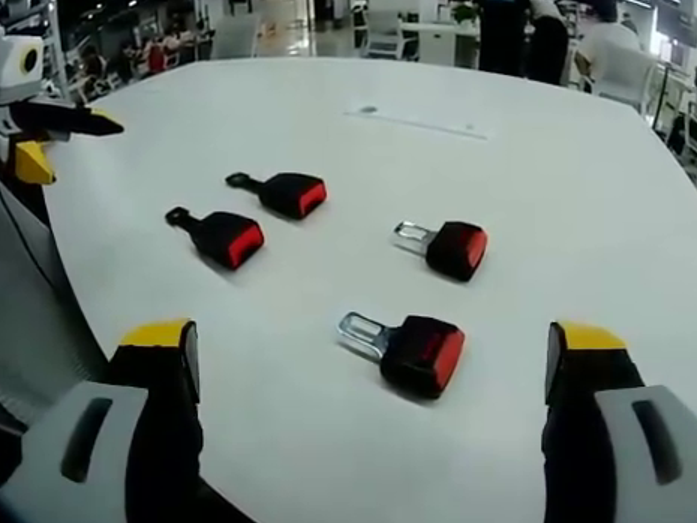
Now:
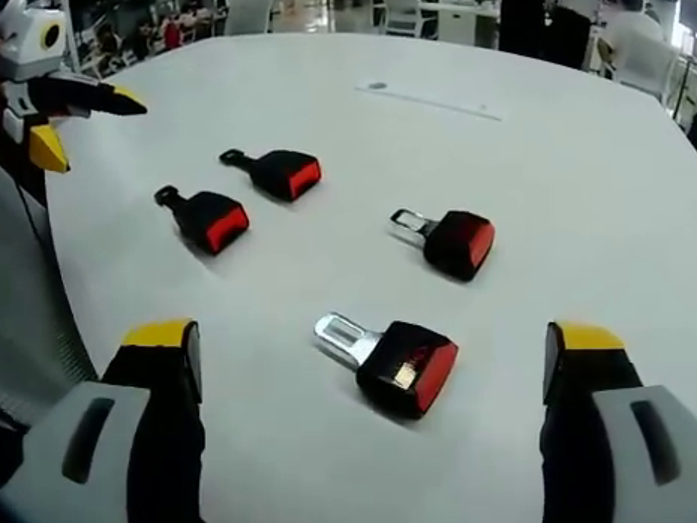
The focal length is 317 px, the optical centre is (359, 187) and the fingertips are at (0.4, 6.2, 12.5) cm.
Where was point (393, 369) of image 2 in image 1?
[412, 355]
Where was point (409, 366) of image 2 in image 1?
[426, 351]
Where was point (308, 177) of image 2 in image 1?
[315, 197]
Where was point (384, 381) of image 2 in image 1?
[406, 366]
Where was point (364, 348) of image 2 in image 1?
[384, 341]
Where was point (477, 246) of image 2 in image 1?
[472, 251]
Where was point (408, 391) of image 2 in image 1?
[428, 372]
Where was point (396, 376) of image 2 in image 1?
[416, 361]
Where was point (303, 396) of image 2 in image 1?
[331, 387]
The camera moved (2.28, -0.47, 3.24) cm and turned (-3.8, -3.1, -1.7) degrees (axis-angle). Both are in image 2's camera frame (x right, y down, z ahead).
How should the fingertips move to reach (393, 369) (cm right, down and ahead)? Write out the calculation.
Same point in image 1: (412, 355)
Lens distortion: large, but it mostly cancels out here
With the camera's turn undone = (412, 355) rotated by (3.8, 3.1, 1.7) degrees = (423, 332)
Parallax in y = 332 - 369 = -37 px
Pixels from centre = 332 - 187 = 145 px
Depth = (focal length * move down - pixels from centre * move ahead) / parallax = (317 * (-0.47) - 145 * 3.24) / (-37) = (-148.99 - 469.8) / (-37) = -618.79 / (-37) = 16.7 cm
Right of the camera: about 2.0 cm
Down from the camera: about 10.9 cm
From the fingertips = (right, down, depth) - fingertips = (2.0, 10.9, 16.7) - (0.4, 6.2, 12.5) = (1.6, 4.7, 4.2) cm
Would closing now pinch that exact spot? no
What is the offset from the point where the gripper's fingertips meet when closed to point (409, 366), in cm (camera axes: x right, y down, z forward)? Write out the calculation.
Same point in image 1: (426, 351)
Lens distortion: large, but it mostly cancels out here
With the camera's turn undone = (426, 351) rotated by (3.8, 3.1, 1.7) degrees = (437, 329)
Parallax in y = 329 - 366 = -37 px
Pixels from centre = 329 - 187 = 142 px
Depth = (focal length * move down - pixels from centre * move ahead) / parallax = (317 * (-0.47) - 142 * 3.24) / (-37) = (-148.99 - 460.08) / (-37) = -609.07 / (-37) = 16.5 cm
Right of the camera: about 3.0 cm
Down from the camera: about 10.6 cm
From the fingertips = (right, down, depth) - fingertips = (3.0, 10.6, 16.5) - (0.4, 6.2, 12.5) = (2.6, 4.4, 4.0) cm
Would closing now pinch that exact spot? no
